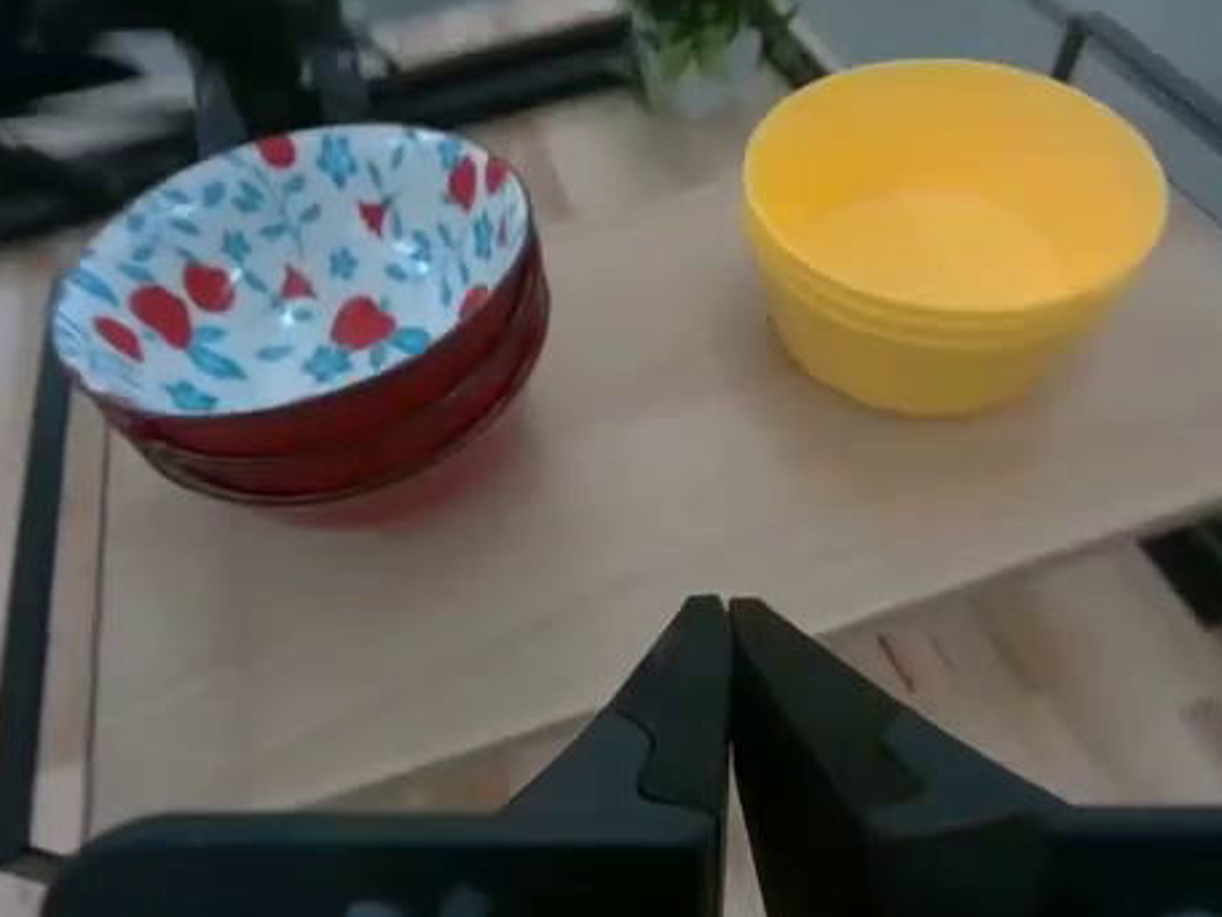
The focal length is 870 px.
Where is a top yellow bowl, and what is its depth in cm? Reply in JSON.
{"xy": [955, 191], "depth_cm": 30.5}
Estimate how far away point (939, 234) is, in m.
0.301
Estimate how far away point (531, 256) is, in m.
0.223
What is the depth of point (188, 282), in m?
0.250
